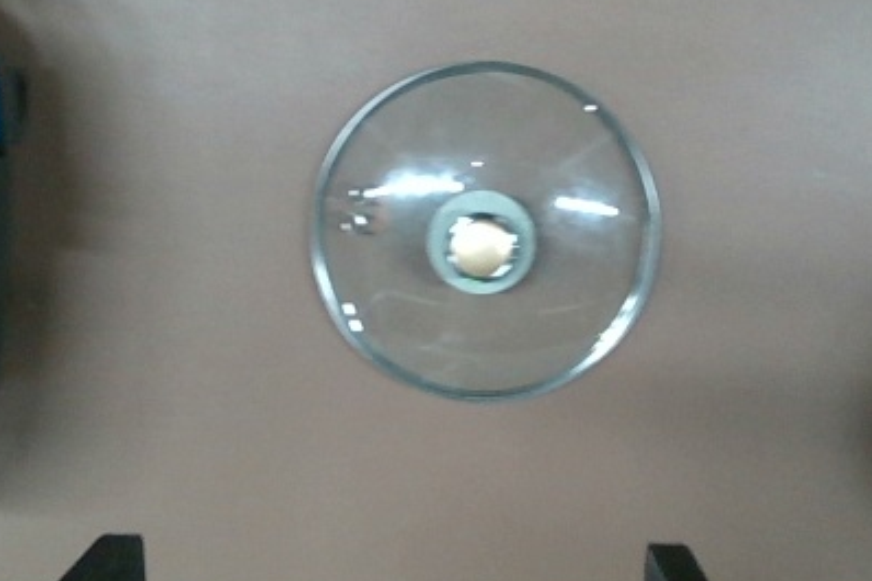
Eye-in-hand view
| the lid distance from lens (centimetres) | 60.3 |
| the lid real width (centimetres) | 24.3 |
